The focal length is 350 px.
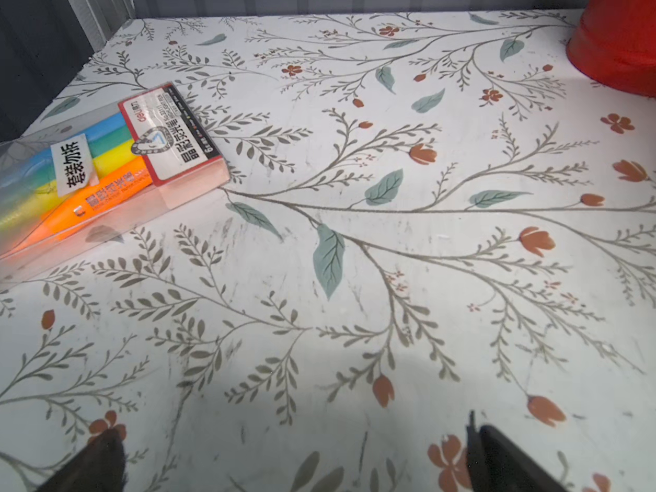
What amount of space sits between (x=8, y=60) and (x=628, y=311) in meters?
0.435

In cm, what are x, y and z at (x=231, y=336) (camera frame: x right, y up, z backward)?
(-4.3, -3.7, -15.0)

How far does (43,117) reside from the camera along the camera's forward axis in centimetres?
25.1

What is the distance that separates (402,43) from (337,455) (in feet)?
0.918

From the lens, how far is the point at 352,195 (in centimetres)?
19.6

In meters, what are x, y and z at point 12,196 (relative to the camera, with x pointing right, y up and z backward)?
(-0.179, 0.026, -0.183)

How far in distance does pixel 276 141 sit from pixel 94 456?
18.4 centimetres

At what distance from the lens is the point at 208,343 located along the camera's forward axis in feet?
0.487

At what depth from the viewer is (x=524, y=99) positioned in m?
0.242

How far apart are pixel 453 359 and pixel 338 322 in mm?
47

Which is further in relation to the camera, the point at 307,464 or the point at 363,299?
the point at 363,299

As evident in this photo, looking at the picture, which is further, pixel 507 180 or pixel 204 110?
pixel 204 110

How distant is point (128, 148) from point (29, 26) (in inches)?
8.14

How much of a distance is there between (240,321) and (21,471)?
9.4 cm

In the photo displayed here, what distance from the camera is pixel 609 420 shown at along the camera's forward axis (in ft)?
0.436

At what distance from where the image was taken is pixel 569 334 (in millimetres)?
151

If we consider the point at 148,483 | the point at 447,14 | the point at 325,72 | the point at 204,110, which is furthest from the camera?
the point at 447,14

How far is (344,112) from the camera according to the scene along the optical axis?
24.0cm

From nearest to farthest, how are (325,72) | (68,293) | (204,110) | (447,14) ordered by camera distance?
(68,293)
(204,110)
(325,72)
(447,14)

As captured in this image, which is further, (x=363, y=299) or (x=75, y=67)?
(x=75, y=67)

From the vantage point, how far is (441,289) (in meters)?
0.163

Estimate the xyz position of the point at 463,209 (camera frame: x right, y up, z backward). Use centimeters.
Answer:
(6.9, 1.7, -18.9)

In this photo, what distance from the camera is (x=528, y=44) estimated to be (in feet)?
0.920
